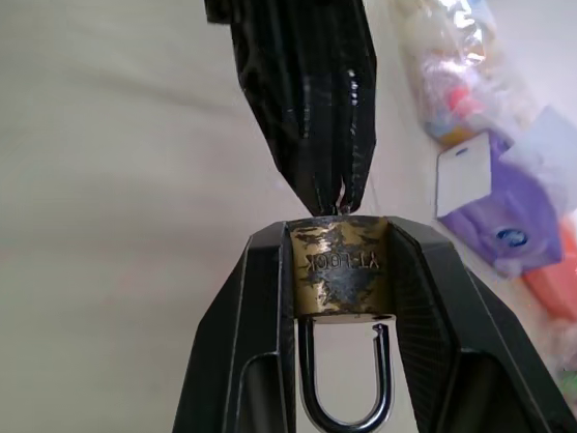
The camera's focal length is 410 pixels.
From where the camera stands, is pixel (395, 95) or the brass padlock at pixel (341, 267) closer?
the brass padlock at pixel (341, 267)

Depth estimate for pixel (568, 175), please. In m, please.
roughly 0.35 m

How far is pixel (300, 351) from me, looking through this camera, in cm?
roughly 9 cm

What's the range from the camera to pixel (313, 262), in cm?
roughly 9 cm

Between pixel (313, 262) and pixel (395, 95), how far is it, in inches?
roughly 15 in

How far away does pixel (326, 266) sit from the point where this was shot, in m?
roughly 0.09 m

